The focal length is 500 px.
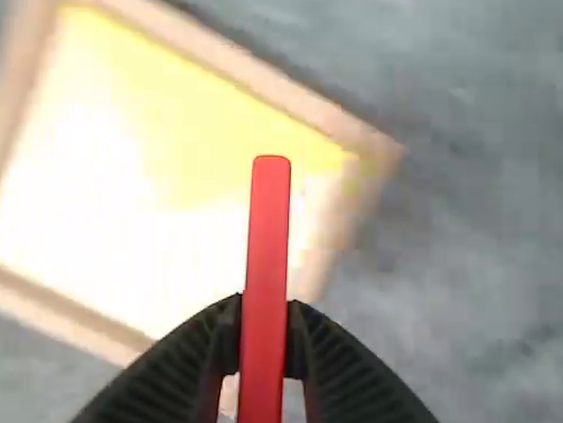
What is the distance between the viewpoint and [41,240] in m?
0.18

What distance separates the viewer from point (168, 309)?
190mm

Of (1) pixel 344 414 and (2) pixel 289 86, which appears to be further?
(2) pixel 289 86

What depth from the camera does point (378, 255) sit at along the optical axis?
0.18 metres

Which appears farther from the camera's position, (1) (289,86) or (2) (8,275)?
(2) (8,275)

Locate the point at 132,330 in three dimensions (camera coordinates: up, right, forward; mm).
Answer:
(-45, -56, 190)

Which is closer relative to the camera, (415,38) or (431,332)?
(415,38)

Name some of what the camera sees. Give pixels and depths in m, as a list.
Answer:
- yellow triangle [210, 131]: 0.169 m
- tray [31, 300]: 0.183 m

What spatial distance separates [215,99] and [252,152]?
0.82 inches

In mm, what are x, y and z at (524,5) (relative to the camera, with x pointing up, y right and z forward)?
(65, 77, 160)

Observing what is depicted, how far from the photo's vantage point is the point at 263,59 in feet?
0.55

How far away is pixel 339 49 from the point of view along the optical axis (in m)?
0.17

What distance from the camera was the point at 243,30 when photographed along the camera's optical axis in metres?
0.17

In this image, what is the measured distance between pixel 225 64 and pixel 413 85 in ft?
0.20

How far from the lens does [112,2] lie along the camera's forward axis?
15.6 cm

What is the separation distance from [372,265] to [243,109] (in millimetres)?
73

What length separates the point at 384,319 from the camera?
0.19m

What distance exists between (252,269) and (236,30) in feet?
0.29
